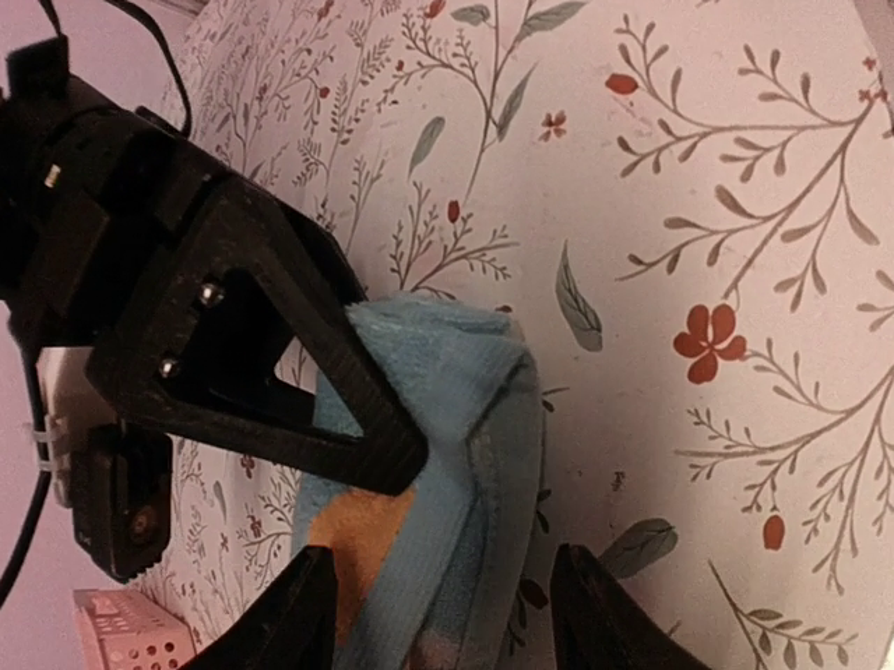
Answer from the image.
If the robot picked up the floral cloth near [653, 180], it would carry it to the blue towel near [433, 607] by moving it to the left in the frame.
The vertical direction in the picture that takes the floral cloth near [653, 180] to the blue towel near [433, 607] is down.
